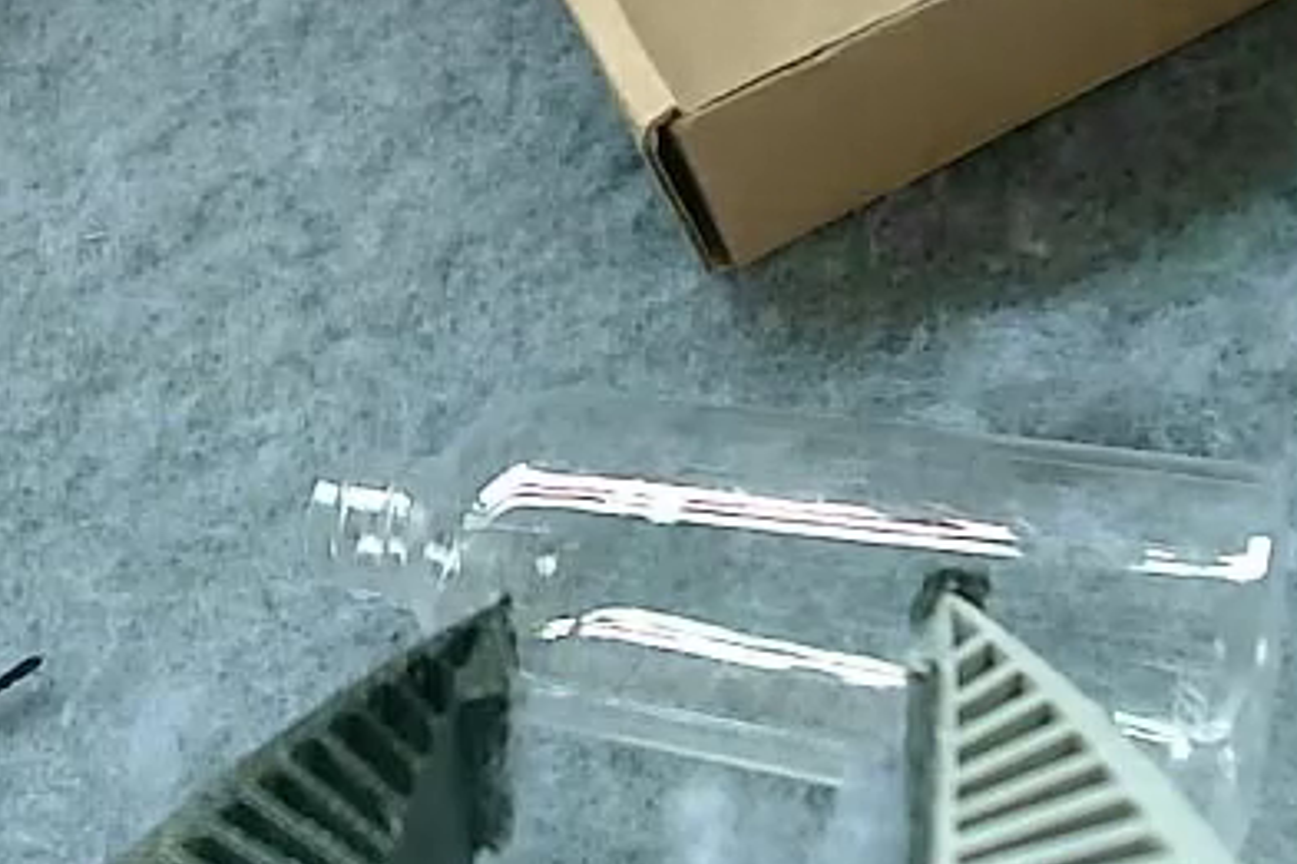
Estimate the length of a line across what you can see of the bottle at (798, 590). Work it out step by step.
True size ≈ 12.8 cm
Endpoints: (310, 519), (1272, 659)
Apparent size = √((1272 − 310)² + (659 − 519)²) = 972 px
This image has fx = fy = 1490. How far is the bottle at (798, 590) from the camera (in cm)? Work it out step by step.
Depth = focal length × true size / apparent size = 1490 × 12.8 / 972 = 19.6 cm
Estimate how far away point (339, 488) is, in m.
0.219
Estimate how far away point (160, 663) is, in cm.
21.9
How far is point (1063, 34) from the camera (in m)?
0.182
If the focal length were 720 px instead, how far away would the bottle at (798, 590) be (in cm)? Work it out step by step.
Depth = focal length × true size / apparent size = 720 × 12.8 / 972 = 9.5 cm
